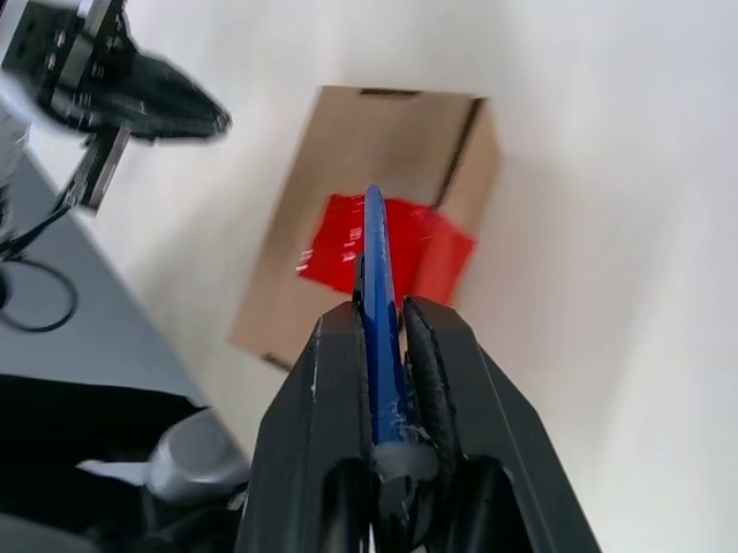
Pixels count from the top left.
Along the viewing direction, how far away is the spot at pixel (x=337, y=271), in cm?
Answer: About 21 cm.
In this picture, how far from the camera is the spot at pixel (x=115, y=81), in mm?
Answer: I'd estimate 200 mm.
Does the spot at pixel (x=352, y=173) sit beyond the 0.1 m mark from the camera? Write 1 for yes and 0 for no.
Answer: 1
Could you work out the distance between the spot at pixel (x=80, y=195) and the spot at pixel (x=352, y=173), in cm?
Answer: That's roughly 14 cm.
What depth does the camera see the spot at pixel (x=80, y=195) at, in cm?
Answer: Somewhere near 22 cm.
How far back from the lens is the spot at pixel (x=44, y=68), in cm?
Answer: The camera is 19 cm from the spot at pixel (x=44, y=68).
